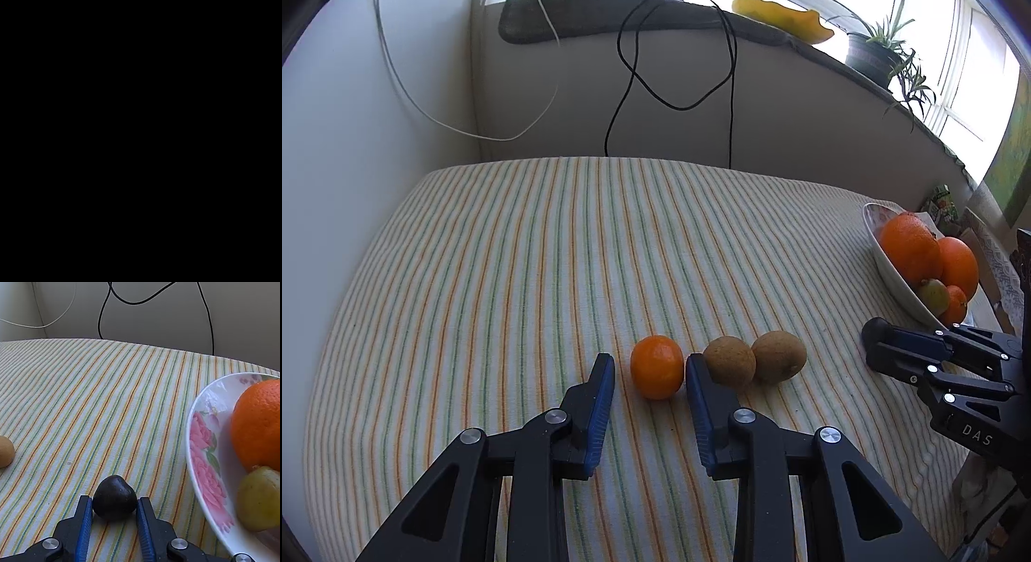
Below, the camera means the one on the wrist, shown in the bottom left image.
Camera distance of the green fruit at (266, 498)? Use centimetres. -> 7.6 centimetres
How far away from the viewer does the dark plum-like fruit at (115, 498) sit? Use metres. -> 0.113 metres
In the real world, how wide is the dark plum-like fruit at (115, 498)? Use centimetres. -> 2.4 centimetres
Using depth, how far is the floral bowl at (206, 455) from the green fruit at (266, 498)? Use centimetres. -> 4.6 centimetres
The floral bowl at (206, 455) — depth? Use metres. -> 0.116 metres
